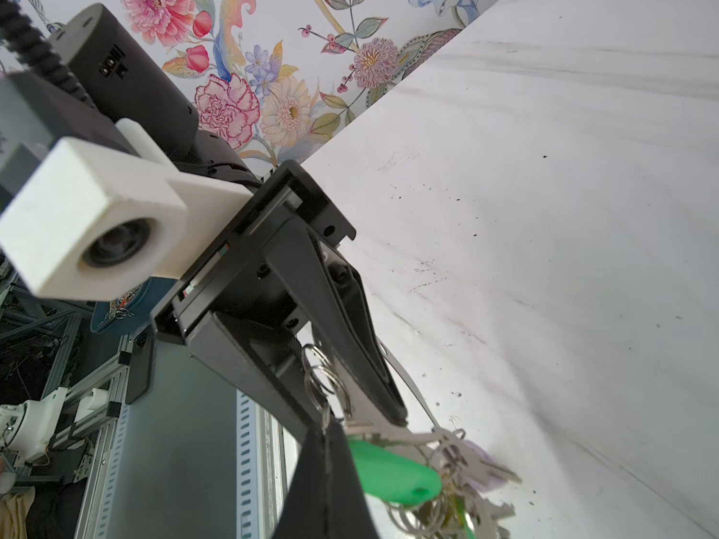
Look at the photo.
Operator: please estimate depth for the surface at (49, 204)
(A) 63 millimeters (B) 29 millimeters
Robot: A
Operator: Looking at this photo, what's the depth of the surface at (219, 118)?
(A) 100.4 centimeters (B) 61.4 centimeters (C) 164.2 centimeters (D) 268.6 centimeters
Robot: B
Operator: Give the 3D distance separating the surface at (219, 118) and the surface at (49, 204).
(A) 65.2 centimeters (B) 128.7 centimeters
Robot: A
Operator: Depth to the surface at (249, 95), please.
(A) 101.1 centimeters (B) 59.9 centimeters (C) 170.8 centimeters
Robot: B
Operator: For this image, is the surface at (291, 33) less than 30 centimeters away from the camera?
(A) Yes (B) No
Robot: B
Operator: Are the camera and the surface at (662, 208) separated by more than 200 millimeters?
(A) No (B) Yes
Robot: B
